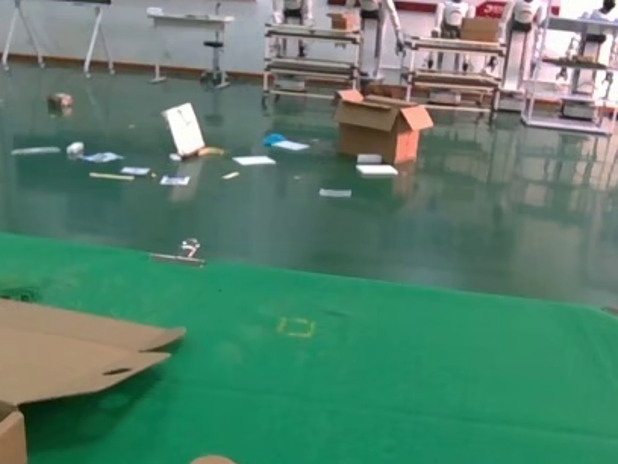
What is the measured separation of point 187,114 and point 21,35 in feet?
12.733

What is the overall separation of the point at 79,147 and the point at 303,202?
5.915 ft

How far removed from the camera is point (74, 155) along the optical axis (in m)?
4.277

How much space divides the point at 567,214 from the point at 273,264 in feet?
6.516

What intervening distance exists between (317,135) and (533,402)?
4.619 meters

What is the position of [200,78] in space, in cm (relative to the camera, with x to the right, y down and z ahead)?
(-120.4, -172.3, 679.9)

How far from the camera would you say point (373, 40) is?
20.409ft

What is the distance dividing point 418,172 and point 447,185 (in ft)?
1.016

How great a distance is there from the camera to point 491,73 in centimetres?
598.1

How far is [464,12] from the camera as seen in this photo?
5.986m

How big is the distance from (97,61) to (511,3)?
15.008 feet

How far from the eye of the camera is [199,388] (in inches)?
21.58

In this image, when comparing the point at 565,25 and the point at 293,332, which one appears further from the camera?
the point at 565,25

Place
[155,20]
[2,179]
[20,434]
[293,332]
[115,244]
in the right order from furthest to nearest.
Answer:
[155,20] → [2,179] → [115,244] → [293,332] → [20,434]

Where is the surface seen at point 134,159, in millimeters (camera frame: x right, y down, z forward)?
(-1208, -499, 4238)

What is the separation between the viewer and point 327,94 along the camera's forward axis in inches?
253.64

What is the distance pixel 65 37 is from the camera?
22.710 feet

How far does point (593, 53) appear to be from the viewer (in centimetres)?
570.7

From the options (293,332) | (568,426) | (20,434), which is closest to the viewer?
(20,434)

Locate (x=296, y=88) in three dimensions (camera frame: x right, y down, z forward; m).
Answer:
(-0.133, -1.574, 6.601)

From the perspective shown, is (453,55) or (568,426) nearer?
(568,426)

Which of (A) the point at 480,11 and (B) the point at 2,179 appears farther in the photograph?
(A) the point at 480,11

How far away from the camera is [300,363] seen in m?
0.595
